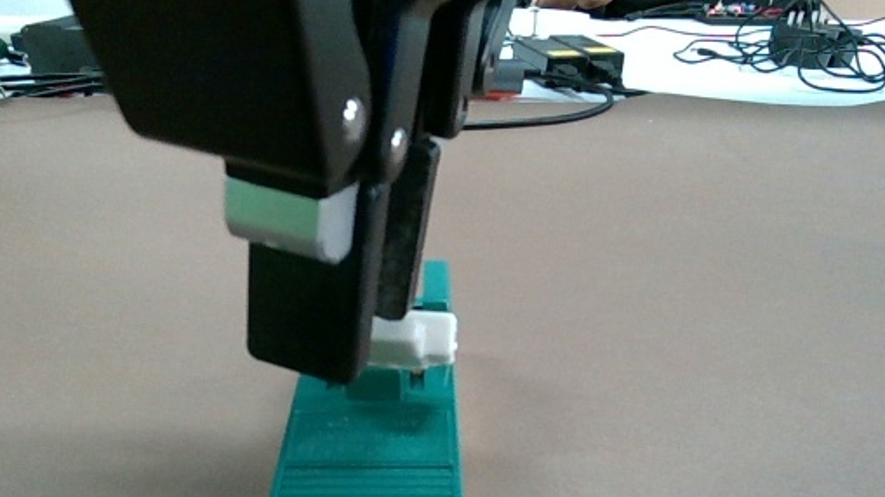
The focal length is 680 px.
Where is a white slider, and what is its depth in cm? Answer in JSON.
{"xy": [421, 341], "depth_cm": 15.8}
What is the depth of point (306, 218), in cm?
10.4
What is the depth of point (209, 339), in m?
0.258
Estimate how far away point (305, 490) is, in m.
0.150
